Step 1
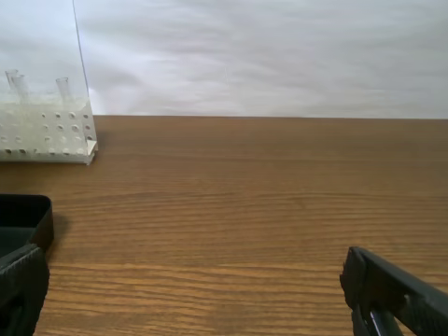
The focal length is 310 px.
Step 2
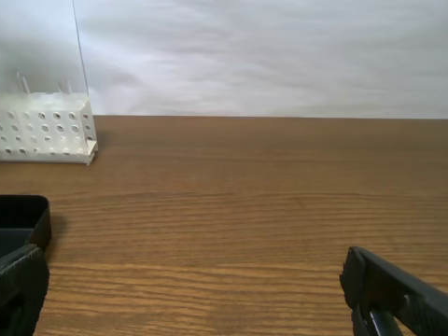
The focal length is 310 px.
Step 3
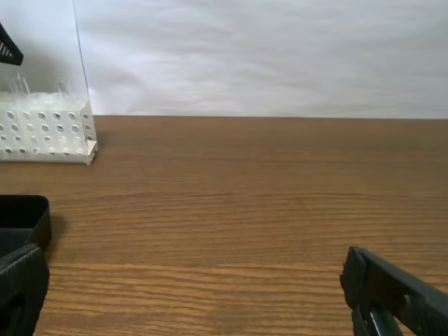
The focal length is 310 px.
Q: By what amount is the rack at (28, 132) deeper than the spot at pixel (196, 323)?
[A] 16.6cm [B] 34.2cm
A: [A] 16.6cm
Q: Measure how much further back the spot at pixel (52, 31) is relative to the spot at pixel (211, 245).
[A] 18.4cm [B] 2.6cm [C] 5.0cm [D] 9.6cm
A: [A] 18.4cm
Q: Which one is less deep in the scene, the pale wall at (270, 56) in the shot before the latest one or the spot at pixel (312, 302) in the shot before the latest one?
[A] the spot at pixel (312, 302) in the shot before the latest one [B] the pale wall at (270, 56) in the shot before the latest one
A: [A] the spot at pixel (312, 302) in the shot before the latest one
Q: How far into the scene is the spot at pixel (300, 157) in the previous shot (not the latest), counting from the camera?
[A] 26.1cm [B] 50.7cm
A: [B] 50.7cm
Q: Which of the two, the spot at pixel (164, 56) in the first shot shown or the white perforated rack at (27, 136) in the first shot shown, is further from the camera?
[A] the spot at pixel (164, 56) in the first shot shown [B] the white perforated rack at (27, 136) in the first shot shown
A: [A] the spot at pixel (164, 56) in the first shot shown
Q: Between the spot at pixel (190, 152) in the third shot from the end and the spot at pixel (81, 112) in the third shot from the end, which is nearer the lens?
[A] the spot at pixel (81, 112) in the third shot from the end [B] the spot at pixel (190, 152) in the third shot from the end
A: [A] the spot at pixel (81, 112) in the third shot from the end
